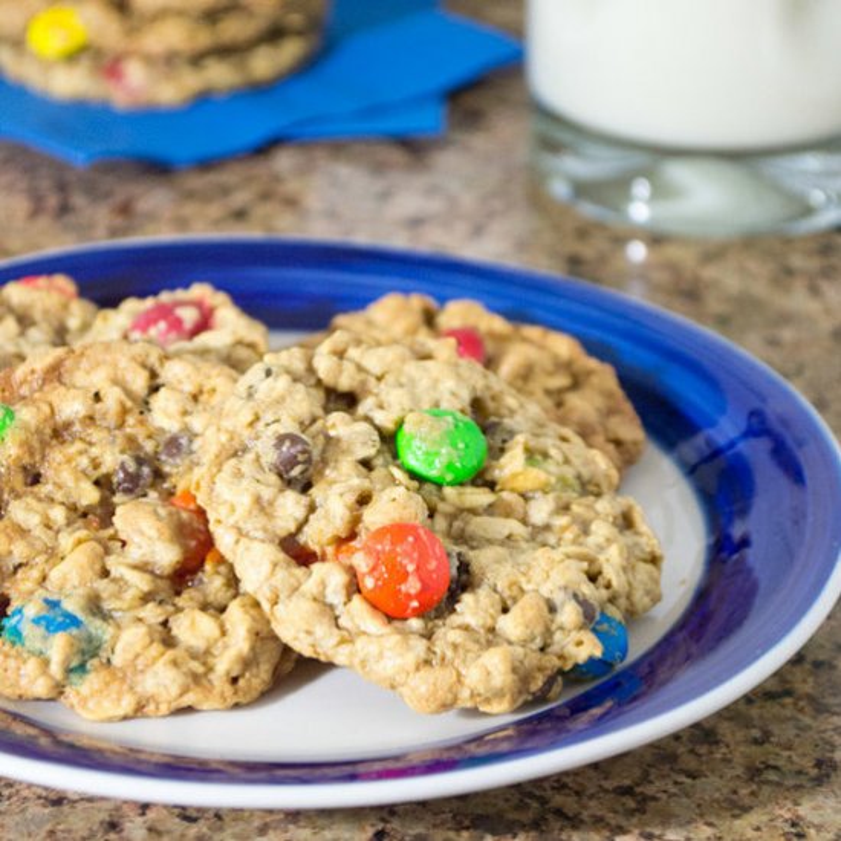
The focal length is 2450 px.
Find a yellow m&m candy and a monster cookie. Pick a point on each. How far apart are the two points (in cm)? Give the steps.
Yellow m&m candy: pixel (57, 34), depth ~ 55.5 cm
Monster cookie: pixel (424, 523), depth ~ 34.0 cm
Gap across the image ~ 13.1 cm
Depth gap = 55.5 - 34.0 = 21.5 cm
Straight-line distance = sqrt(gap across the image**2 + depth gap**2) = sqrt(13.1**2 + 21.5**2) = 25.2 cm
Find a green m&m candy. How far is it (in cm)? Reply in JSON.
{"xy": [441, 445], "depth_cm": 34.8}
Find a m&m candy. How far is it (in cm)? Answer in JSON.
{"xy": [402, 569], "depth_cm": 32.8}
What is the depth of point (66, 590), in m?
0.34
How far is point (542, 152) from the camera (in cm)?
54.3
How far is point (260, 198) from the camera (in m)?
0.55
